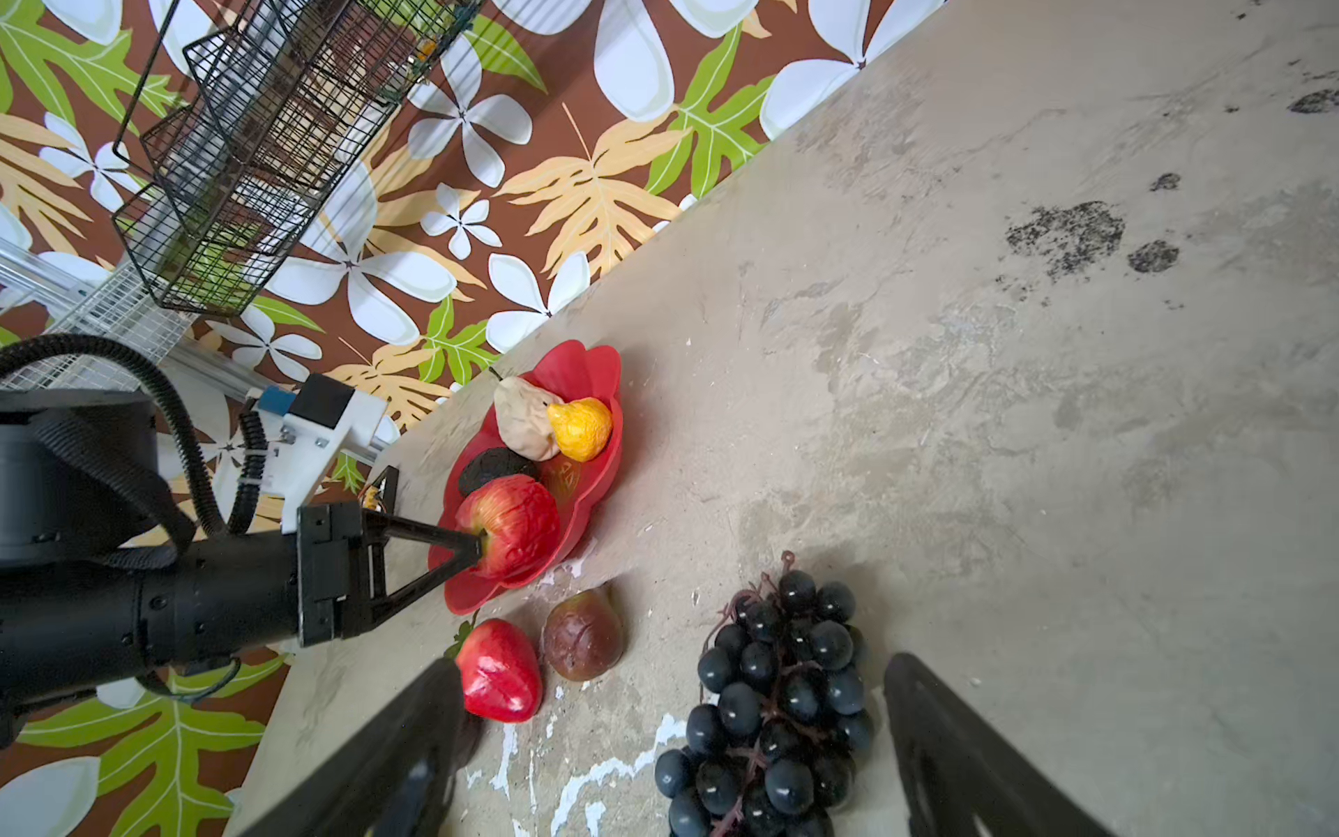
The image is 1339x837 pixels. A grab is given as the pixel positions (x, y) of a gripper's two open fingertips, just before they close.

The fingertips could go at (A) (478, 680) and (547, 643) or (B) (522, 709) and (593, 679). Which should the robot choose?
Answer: A

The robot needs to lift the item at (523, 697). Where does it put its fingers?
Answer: [[495, 730], [525, 617]]

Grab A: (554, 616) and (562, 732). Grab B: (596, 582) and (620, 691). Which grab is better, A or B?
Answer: B

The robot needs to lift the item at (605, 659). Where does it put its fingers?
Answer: [[577, 702], [614, 580]]

